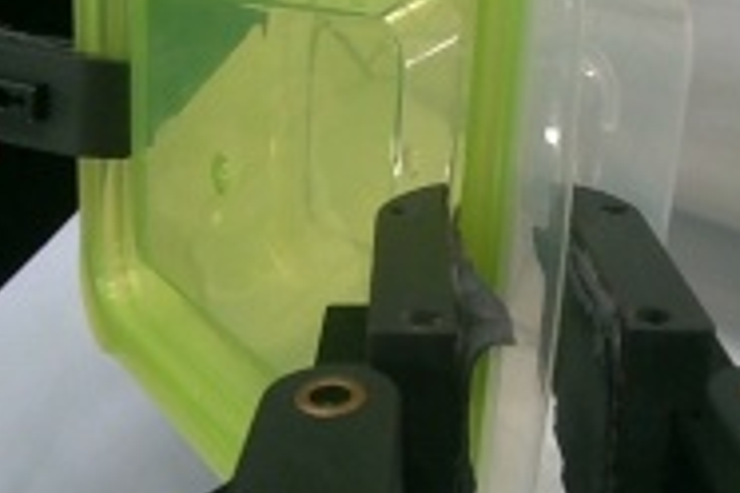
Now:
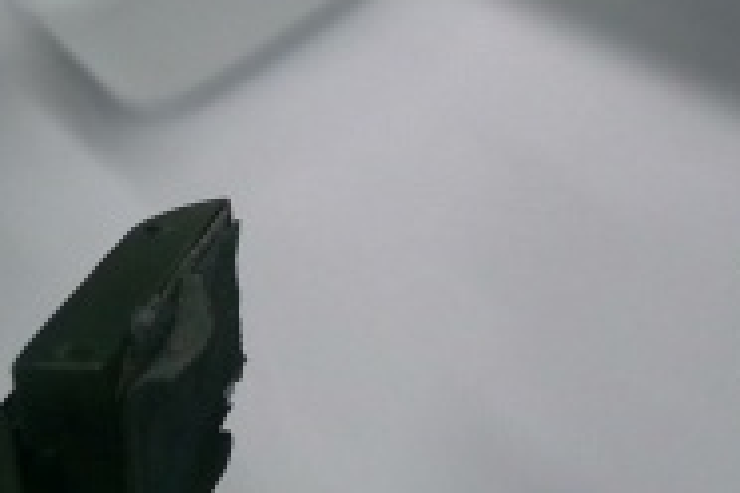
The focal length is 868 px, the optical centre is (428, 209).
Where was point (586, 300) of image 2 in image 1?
out of view
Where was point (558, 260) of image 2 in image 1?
out of view
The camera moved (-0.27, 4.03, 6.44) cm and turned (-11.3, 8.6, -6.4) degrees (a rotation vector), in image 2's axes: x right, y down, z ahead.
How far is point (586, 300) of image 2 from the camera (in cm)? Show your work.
Match in image 1: out of view, so can't triangulate
Depth by eye ≈ 21.6 cm
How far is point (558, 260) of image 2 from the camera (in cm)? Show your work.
Match in image 1: out of view, so can't triangulate
Depth by eye ≈ 22.4 cm
